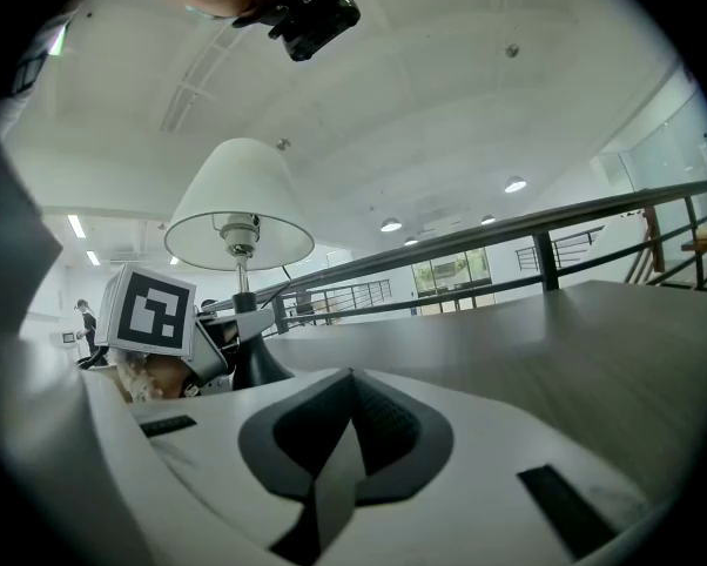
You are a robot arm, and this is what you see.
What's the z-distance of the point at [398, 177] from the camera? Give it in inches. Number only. 145.8
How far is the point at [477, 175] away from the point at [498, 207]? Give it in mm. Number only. 1620
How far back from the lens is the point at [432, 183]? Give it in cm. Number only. 393.5
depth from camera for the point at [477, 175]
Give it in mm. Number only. 3549
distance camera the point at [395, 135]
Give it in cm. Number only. 253.4
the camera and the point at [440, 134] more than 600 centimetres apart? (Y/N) N
